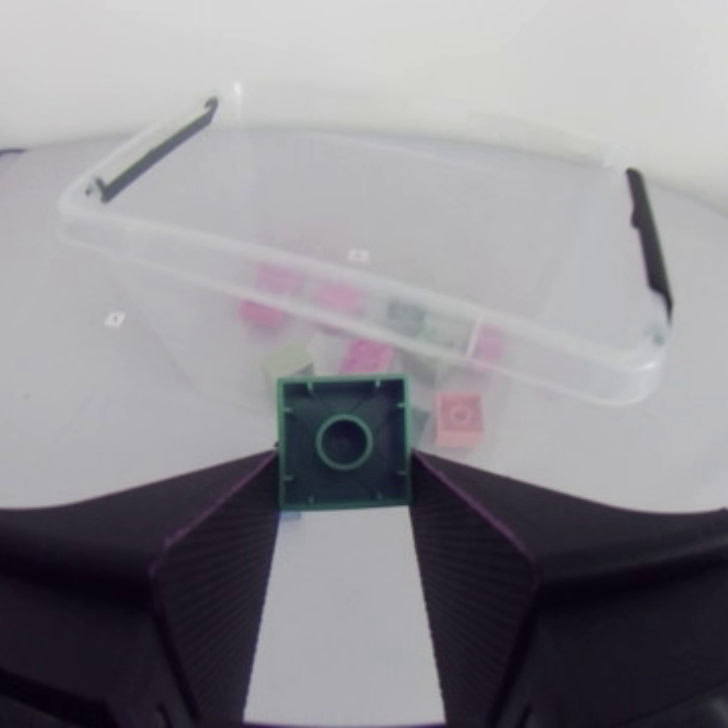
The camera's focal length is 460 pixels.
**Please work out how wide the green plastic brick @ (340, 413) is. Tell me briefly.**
About 2.9 cm, judging by the image.

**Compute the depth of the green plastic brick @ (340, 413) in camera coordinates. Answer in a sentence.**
The green plastic brick @ (340, 413) sits about 10.3 cm away.

